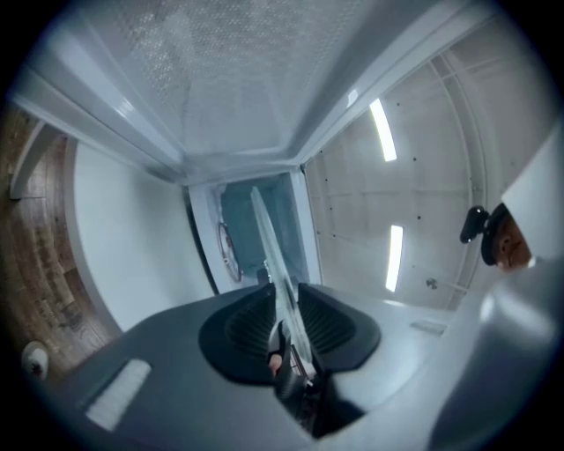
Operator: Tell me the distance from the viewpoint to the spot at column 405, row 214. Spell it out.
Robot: Two hundred two centimetres.
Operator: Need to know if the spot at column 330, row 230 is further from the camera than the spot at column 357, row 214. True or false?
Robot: True.
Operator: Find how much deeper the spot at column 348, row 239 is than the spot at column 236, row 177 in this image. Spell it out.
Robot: Three hundred sixty-six centimetres.
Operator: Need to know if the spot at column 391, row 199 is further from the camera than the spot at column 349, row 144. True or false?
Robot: False.
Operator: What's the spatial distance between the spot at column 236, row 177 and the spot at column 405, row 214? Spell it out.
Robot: Three hundred four centimetres.
